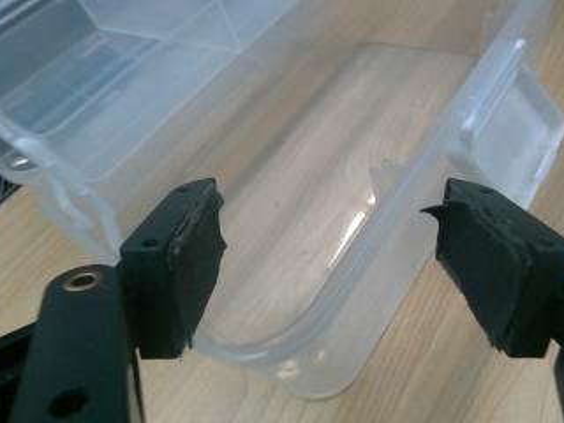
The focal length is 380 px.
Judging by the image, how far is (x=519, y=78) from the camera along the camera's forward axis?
0.180 metres

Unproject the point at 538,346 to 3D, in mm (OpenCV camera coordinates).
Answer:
(53, 28, 75)

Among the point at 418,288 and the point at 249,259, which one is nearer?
the point at 418,288

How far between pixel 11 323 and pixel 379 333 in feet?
0.914

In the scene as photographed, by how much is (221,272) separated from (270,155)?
0.359 feet

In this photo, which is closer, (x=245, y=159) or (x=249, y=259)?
(x=249, y=259)

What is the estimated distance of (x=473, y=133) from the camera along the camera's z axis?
0.155m

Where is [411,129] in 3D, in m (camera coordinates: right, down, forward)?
(0.102, -0.064, 0.293)

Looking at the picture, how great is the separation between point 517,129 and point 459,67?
0.532 feet

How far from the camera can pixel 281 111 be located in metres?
0.355

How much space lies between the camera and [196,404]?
0.221m

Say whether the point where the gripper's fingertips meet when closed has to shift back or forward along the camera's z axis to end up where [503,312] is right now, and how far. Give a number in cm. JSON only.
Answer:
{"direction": "back", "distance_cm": 3.5}

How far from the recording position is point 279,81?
1.266ft

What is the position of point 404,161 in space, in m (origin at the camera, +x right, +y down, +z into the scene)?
(0.091, -0.037, 0.277)

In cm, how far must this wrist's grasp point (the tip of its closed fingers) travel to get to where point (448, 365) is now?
13.1

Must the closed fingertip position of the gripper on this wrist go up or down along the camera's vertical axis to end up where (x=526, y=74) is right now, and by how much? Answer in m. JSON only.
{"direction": "up", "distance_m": 0.069}

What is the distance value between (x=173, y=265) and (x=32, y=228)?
35.9cm

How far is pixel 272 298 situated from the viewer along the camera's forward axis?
0.245 m

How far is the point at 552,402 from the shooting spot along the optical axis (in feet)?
0.551

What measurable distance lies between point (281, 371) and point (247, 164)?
172 mm

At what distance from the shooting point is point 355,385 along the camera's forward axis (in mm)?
200

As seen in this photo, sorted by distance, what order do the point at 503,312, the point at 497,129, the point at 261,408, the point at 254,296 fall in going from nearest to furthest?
the point at 503,312 → the point at 497,129 → the point at 261,408 → the point at 254,296

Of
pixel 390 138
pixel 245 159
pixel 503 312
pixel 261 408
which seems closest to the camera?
pixel 503 312

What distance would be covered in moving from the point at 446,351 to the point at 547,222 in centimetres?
10.0

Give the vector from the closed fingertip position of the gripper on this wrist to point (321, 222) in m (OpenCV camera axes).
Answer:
(0.012, 0.006, 0.156)

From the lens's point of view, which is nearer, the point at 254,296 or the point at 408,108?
the point at 254,296

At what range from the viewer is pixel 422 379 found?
191 millimetres
